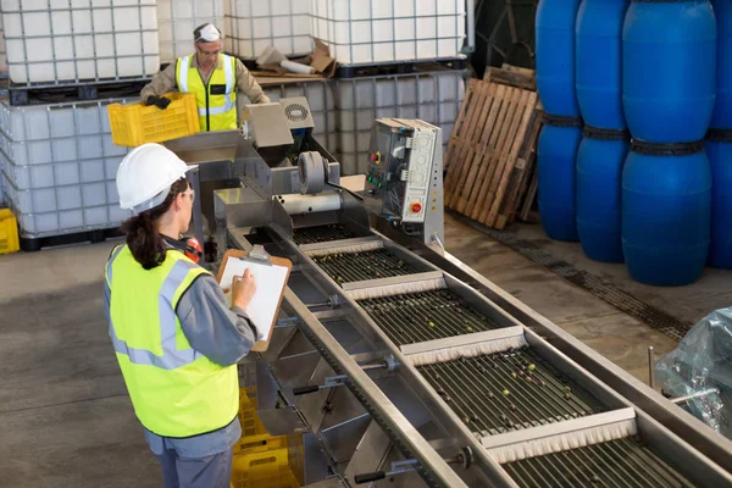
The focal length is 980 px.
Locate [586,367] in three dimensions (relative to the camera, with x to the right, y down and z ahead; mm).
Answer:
(807, 454, 3602)

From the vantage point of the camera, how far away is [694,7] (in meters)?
6.65

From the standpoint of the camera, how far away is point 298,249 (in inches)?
197

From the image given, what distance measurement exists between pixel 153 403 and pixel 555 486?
1282 millimetres

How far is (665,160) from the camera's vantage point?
6898 millimetres

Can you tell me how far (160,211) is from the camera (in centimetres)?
308

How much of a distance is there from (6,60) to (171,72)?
68.8 inches

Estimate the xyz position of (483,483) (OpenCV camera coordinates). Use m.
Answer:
(0.36, 0.73, 2.98)

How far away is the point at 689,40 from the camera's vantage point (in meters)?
6.63

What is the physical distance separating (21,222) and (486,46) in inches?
214

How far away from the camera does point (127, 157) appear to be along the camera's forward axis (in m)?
3.15

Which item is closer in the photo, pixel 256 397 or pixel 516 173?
pixel 256 397

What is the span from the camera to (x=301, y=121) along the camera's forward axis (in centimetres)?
589

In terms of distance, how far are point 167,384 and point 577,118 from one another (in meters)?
5.54

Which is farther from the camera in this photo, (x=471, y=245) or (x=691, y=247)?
(x=471, y=245)

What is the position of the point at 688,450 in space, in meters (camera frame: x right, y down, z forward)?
(0.94, 0.61, 2.88)

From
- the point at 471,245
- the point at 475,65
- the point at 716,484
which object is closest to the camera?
the point at 716,484

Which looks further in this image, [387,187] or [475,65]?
[475,65]

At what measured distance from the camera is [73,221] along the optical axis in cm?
848

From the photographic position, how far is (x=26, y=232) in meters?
8.43

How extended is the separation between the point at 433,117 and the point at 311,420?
5.81 meters

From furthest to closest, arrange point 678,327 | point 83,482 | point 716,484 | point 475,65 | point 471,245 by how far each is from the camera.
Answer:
point 475,65 → point 471,245 → point 678,327 → point 83,482 → point 716,484

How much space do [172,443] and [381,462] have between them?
0.70 meters
